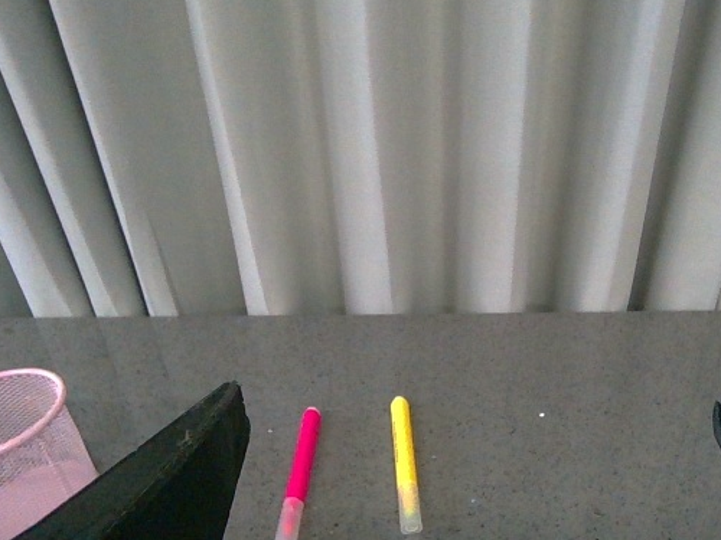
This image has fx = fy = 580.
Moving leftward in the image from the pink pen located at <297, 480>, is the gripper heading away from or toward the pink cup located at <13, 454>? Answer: toward
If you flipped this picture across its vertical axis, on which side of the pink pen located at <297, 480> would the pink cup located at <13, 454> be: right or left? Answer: right
